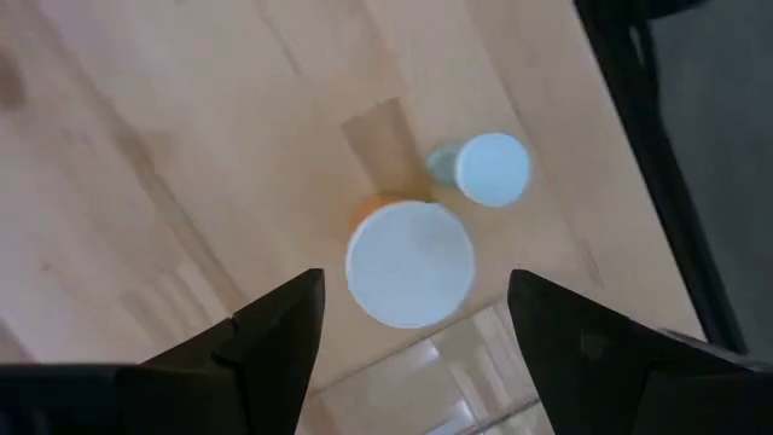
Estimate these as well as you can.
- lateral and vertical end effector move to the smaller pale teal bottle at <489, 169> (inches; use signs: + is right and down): [1.0, -1.0]
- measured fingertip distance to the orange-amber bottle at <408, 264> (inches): 1.0
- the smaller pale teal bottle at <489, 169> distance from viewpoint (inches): 5.5
